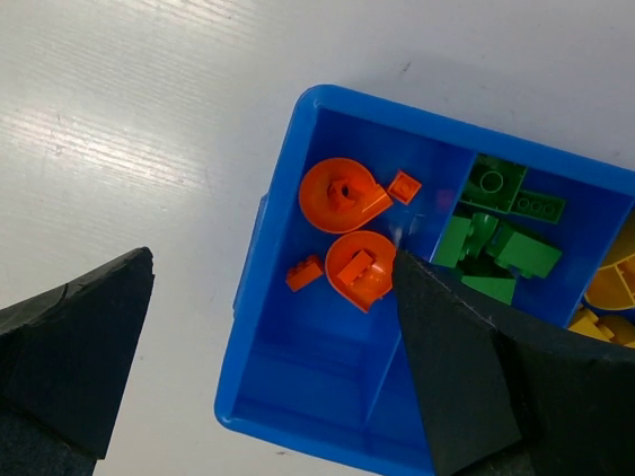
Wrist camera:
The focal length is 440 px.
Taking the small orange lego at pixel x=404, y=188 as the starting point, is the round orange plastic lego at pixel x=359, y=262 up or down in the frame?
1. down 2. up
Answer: 1
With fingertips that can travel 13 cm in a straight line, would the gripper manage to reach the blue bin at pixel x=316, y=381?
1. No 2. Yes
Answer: 1
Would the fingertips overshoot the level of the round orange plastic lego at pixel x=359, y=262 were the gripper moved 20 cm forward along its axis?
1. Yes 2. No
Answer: 1
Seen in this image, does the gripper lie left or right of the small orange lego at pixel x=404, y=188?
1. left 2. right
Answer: 1
